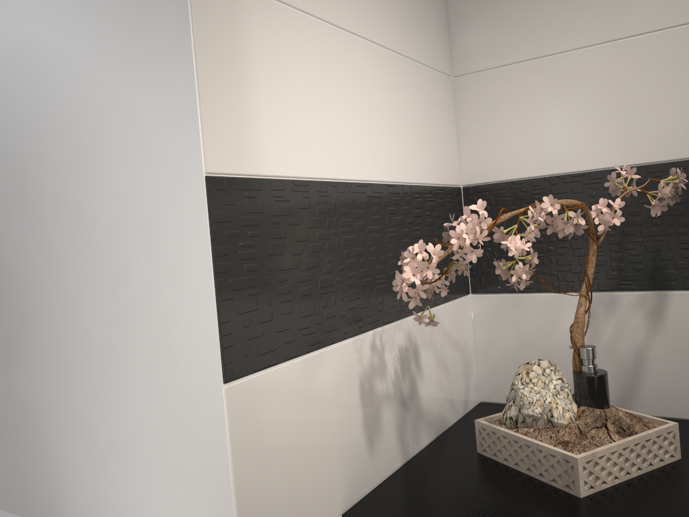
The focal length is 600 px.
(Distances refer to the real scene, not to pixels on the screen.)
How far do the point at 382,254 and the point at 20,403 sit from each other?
0.71 meters

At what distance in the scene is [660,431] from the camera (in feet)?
3.51

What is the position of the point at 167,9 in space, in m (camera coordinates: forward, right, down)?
(0.81, -0.24, -0.31)

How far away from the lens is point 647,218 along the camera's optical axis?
51.5 inches

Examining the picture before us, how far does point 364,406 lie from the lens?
107cm

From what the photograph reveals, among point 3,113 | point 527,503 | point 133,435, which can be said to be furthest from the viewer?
point 3,113

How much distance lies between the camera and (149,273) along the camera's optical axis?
86 cm

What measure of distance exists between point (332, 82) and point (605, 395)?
77 centimetres

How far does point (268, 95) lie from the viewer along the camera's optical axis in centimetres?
90

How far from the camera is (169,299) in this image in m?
0.84

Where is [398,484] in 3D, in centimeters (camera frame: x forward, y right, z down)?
(109, 10, 45)

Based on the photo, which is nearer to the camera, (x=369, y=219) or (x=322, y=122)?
(x=322, y=122)

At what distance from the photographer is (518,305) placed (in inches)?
58.1

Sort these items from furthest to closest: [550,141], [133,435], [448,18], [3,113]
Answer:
[448,18]
[550,141]
[3,113]
[133,435]

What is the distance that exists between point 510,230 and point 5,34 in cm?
114

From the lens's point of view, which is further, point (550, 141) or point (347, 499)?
point (550, 141)

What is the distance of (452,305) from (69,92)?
3.07 ft

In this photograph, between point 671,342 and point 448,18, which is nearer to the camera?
point 671,342

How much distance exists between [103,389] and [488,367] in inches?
37.7

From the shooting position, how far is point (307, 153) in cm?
98

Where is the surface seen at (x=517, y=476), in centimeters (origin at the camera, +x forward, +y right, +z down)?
(108, 31, 43)

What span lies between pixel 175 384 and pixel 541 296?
3.08 ft

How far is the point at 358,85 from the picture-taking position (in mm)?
1132
